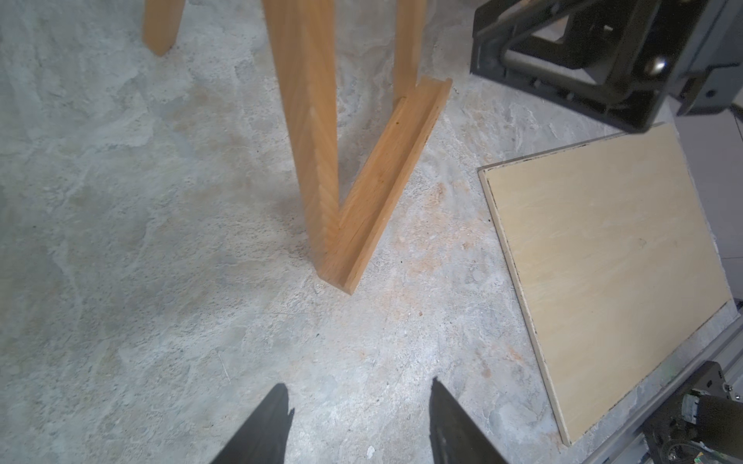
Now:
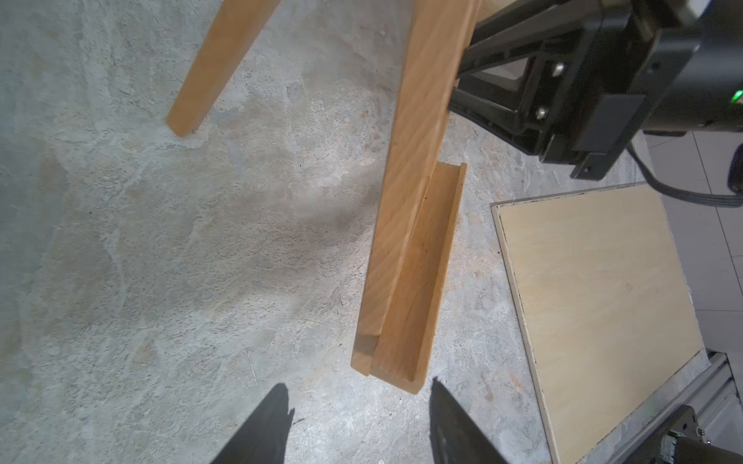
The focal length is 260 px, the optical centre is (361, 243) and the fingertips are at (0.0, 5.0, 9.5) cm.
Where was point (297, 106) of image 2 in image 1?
[249, 86]
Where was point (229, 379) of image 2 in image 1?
[201, 381]
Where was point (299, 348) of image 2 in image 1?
[273, 342]
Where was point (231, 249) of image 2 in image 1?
[190, 248]
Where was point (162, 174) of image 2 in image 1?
[106, 177]
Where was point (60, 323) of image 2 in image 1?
[17, 342]
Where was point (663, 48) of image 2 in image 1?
out of view
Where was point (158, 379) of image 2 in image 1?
[125, 388]
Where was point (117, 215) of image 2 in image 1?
[62, 226]
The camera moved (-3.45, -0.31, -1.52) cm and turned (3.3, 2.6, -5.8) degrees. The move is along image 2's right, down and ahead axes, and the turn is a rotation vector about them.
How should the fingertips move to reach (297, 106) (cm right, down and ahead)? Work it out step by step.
Match in image 1: (249, 86)
Lens distortion: small
With the camera's turn undone = (249, 86) rotated by (-3.3, -2.6, 5.8) degrees = (254, 92)
Shift in x = 254 - 297 = -43 px
Pixels from centre = 254 - 361 = -107 px
Depth = (focal length · move right - pixels from centre · move ahead) / shift = (260 · (-3.45) - (-107) · (-1.52)) / (-43) = (-897 - 162.64) / (-43) = -1059.64 / (-43) = 24.6 cm
Right of the camera ≈ -6.0 cm
Down from the camera ≈ -12.2 cm
Offset = (right, down, depth) - fingertips = (-6.0, -12.2, 24.6) - (0.0, 5.0, 9.5) = (-6.0, -17.2, 15.1) cm
Between the fingers? no
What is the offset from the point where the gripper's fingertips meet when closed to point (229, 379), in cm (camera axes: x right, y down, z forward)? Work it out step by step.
Match in image 1: (201, 381)
Lens distortion: small
With the camera's turn undone = (201, 381) rotated by (-3.3, -2.6, 5.8) degrees = (164, 387)
Shift in x = 164 - 229 = -65 px
Pixels from centre = 164 - 361 = -197 px
Depth = (focal length · move right - pixels from centre · move ahead) / shift = (260 · (-3.45) - (-197) · (-1.52)) / (-65) = (-897 - 299.44) / (-65) = -1196.44 / (-65) = 18.4 cm
Right of the camera ≈ -9.2 cm
Down from the camera ≈ 9.1 cm
Offset = (right, down, depth) - fingertips = (-9.2, 9.1, 18.4) - (0.0, 5.0, 9.5) = (-9.2, 4.1, 8.9) cm
Between the fingers? no
